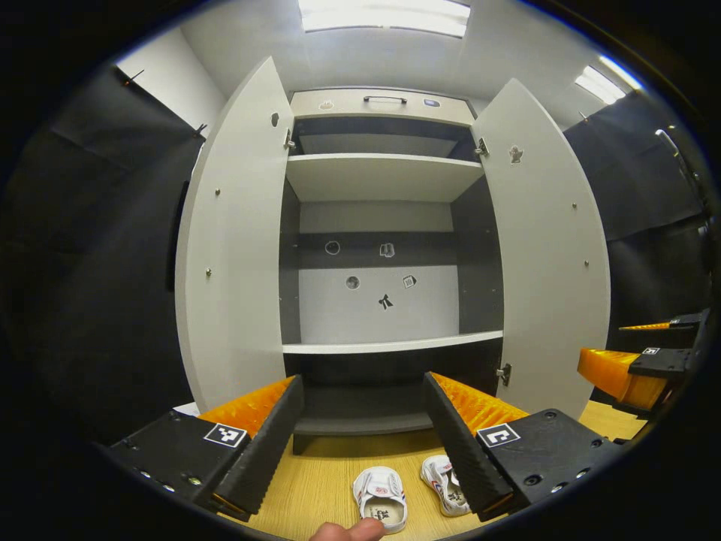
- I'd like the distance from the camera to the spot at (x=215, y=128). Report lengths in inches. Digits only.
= 7.8
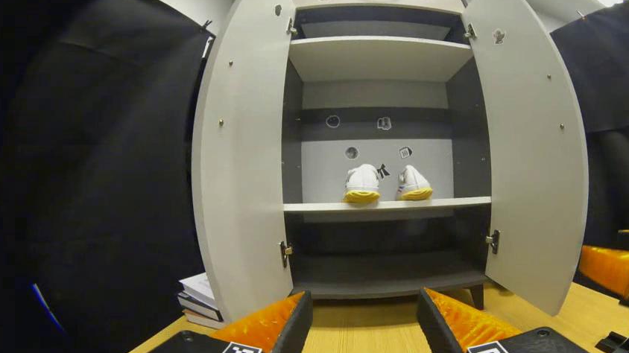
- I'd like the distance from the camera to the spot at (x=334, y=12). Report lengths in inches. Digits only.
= 22.8
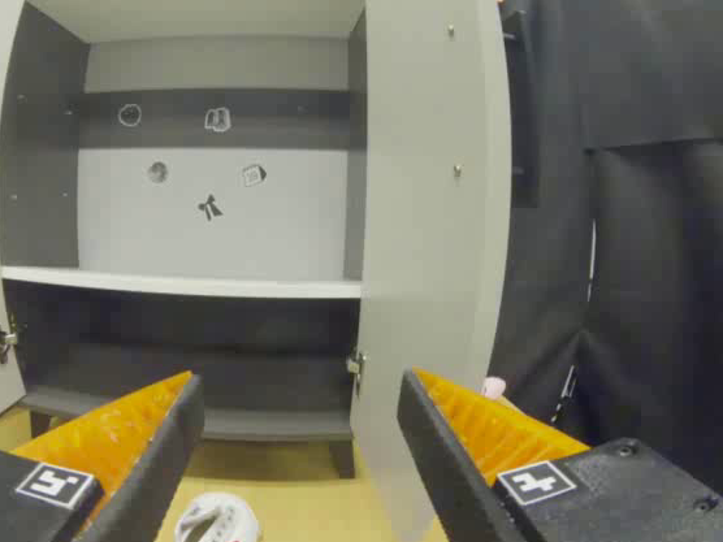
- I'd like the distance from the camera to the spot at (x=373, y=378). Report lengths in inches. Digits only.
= 15.7
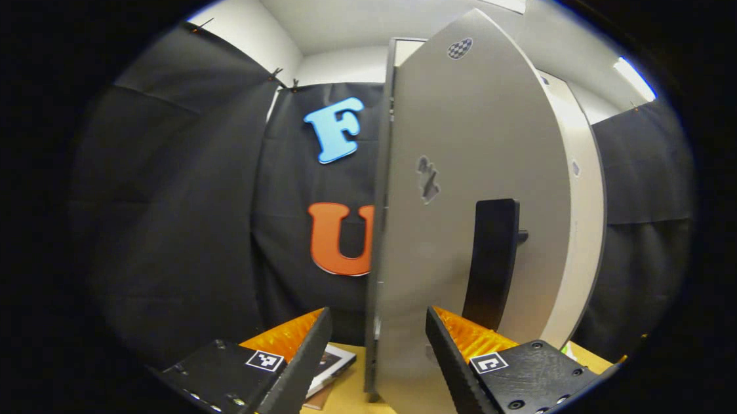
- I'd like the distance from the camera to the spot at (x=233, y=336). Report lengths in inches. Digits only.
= 21.9
